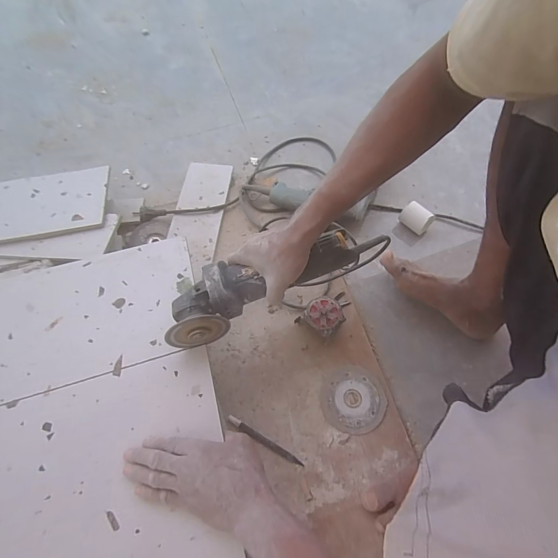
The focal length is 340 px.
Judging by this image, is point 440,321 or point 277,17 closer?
point 440,321

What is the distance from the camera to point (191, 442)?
40.2cm

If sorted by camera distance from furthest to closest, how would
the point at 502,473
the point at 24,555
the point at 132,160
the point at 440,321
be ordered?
1. the point at 132,160
2. the point at 440,321
3. the point at 24,555
4. the point at 502,473

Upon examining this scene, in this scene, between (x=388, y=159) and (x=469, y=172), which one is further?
(x=469, y=172)

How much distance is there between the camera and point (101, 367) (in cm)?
47.5

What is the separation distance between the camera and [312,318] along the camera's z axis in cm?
57.1

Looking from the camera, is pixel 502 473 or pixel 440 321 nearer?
pixel 502 473

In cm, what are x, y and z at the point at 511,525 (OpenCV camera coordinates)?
(9.5, 10.0, 13.7)

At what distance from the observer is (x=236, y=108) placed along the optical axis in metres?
0.894

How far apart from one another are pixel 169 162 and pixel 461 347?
759 millimetres

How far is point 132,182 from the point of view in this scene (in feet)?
2.589

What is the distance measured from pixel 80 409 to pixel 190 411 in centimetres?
14.8

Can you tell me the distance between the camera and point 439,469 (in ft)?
0.675

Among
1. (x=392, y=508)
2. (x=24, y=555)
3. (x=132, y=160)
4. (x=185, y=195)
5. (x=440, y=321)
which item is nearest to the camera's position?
(x=24, y=555)

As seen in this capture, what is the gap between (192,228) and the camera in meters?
0.694

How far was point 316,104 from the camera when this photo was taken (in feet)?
2.973

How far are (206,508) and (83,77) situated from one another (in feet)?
3.677

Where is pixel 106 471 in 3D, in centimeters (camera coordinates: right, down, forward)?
(-21.4, 23.9, 41.8)

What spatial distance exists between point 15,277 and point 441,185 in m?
0.861

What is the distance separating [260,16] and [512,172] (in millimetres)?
1098

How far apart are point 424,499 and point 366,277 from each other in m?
0.497

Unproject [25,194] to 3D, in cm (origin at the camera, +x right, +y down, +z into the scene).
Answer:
(-49.0, -16.3, 65.0)

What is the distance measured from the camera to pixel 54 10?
1176 millimetres
